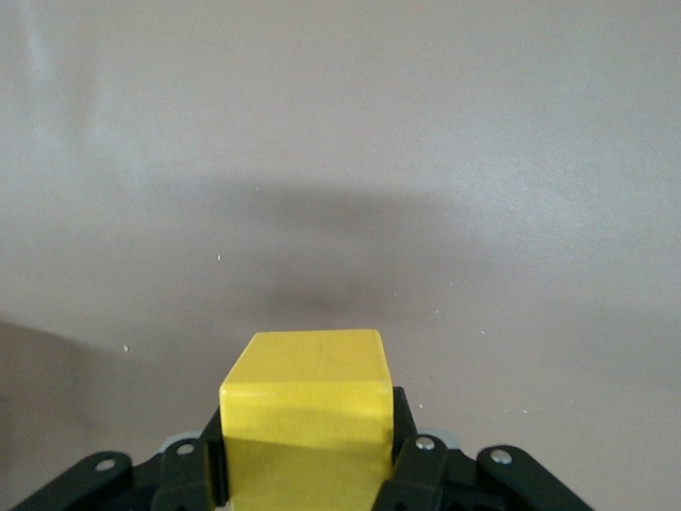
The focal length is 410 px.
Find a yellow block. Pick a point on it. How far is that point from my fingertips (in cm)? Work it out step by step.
Where the fingertips would meet: pixel (316, 407), depth ≈ 16.4 cm
Yellow block: pixel (305, 396), depth ≈ 11.7 cm
Forward = object depth - fingertip depth = 11.7 - 16.4 = -4.7 cm
Right of the fingertips ≈ 0.0 cm
Down from the fingertips ≈ -2.0 cm
Straight-line distance = sqrt(forward^2 + right^2 + down^2) = sqrt((-4.7)^2 + 0.0^2 + (-2.0)^2) = 5.1 cm
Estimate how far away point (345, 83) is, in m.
0.361
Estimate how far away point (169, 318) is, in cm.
42.9
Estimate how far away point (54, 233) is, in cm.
44.4
